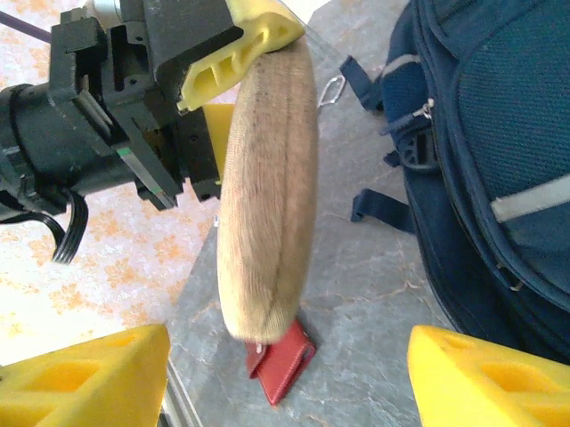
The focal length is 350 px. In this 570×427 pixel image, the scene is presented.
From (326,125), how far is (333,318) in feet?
0.872

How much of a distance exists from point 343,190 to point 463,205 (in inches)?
8.02

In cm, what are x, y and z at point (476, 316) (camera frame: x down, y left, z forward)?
(5.1, -9.1, 16.8)

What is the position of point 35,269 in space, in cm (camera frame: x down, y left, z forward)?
(10.0, 42.8, 58.1)

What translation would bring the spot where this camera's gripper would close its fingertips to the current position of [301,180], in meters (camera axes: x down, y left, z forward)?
(-0.045, -0.004, 0.019)

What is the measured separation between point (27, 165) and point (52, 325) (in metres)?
0.586

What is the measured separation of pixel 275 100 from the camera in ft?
0.420

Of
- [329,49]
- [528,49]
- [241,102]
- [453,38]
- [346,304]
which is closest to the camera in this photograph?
[241,102]

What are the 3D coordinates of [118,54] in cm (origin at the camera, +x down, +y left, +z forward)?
(-6.4, 7.0, 14.2)

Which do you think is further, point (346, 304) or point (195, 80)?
point (346, 304)

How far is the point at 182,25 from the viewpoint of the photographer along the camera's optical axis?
0.138m

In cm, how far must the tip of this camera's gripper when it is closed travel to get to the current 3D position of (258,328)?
1.7

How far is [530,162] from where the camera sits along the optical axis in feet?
0.485

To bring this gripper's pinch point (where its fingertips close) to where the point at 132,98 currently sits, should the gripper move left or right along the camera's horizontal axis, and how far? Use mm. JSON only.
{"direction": "left", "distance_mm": 59}

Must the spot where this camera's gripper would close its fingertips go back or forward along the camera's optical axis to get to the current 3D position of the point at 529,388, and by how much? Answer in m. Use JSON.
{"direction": "back", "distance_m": 0.025}

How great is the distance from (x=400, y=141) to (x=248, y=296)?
0.196m

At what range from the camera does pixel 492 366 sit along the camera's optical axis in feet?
0.230

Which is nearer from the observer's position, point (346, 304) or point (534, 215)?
point (534, 215)

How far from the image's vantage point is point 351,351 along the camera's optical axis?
0.290 meters

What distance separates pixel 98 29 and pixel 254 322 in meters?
0.131

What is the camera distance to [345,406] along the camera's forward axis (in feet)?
0.899

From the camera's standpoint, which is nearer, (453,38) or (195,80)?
(195,80)

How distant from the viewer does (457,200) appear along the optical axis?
7.55 inches

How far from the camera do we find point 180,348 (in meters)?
0.545

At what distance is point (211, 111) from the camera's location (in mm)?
207

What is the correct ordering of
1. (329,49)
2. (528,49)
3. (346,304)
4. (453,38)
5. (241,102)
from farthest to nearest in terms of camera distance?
(329,49), (346,304), (453,38), (528,49), (241,102)

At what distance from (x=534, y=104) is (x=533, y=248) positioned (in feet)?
0.214
